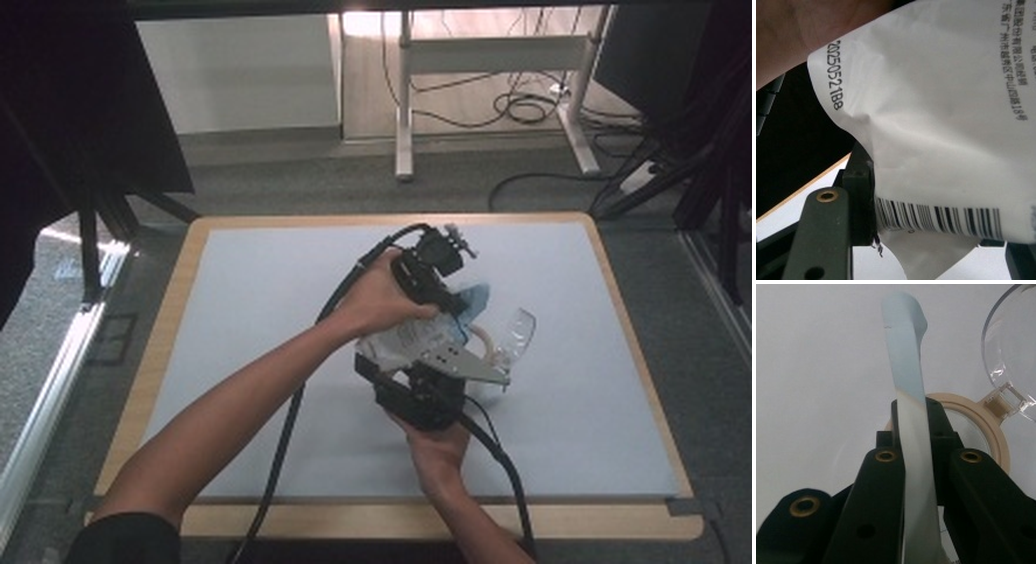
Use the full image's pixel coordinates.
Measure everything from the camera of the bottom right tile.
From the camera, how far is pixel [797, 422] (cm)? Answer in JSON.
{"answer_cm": 24.3}
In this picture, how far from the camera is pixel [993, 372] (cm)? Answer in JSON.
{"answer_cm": 14.0}
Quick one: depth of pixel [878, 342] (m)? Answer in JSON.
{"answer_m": 0.271}
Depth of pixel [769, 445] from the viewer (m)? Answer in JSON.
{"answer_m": 0.235}
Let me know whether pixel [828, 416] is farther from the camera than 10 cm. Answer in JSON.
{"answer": true}
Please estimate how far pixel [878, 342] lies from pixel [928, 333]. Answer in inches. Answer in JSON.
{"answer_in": 2.2}
